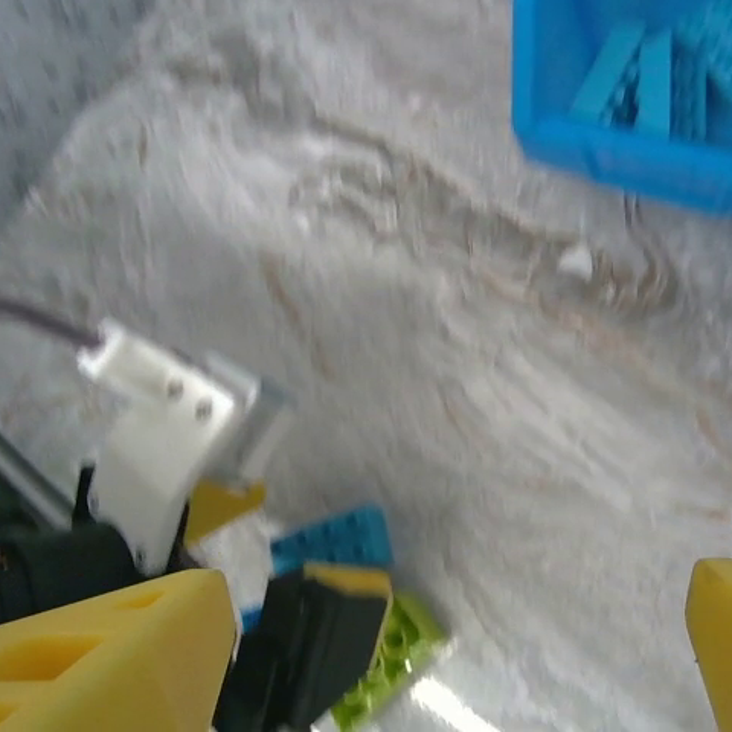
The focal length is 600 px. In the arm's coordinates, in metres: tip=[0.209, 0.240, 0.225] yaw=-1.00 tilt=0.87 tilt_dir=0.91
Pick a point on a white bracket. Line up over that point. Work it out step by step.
White bracket: at (157, 409)
Where the gripper would land: (622, 588)
Gap right in the picture ≈ -0.137 m
Gap up in the picture ≈ 0.063 m
Picture right, in the arm's axes = (cos(yaw), sin(yaw)) = (cos(-1.00), sin(-1.00)) = (0.540, -0.841)
Picture up, in the arm's axes = (-sin(yaw), cos(yaw)) = (0.841, 0.540)
Move = gap right × picture right + gap up × picture up = -0.137 × (0.540, -0.841) + 0.063 × (0.841, 0.540) = (-0.021, 0.149) m
New position = tip + move = (0.209, 0.240) + (-0.021, 0.149) = (0.188, 0.389) m
Length of the move = √((-0.021)² + 0.149²) = 0.150 m
Lined up to begin with (within 0.02 m)? 0.150 ≥ 0.02, so no
